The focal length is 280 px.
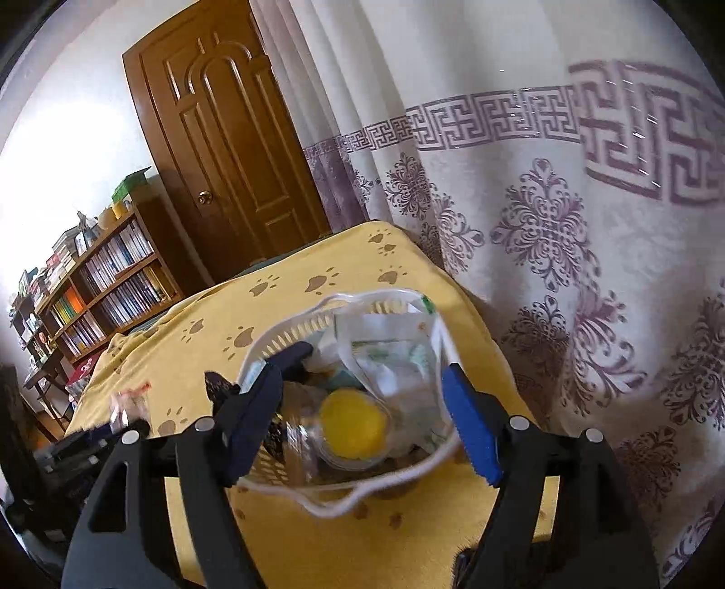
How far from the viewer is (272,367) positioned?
0.110 meters

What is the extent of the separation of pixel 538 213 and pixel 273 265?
0.500 meters

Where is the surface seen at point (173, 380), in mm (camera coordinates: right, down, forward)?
(-297, 133, 358)

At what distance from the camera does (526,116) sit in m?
0.181

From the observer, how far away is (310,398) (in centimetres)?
16.3

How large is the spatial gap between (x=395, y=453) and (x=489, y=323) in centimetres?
25.0

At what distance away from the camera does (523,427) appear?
69 millimetres

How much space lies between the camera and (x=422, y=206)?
54.0 cm

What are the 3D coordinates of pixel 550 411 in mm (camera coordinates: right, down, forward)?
(158, 95, 177)

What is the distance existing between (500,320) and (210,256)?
1494 mm

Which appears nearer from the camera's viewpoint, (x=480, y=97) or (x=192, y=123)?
(x=480, y=97)

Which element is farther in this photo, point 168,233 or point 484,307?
point 168,233

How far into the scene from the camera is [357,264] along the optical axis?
45.1 cm

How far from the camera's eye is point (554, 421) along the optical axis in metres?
0.166

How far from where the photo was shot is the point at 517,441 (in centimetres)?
6.4

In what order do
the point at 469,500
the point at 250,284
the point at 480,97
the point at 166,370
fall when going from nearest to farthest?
the point at 469,500 → the point at 480,97 → the point at 166,370 → the point at 250,284

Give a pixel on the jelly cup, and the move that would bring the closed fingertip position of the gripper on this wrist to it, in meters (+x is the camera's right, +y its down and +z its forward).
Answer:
(354, 423), offset (-0.004, 0.032, 0.009)
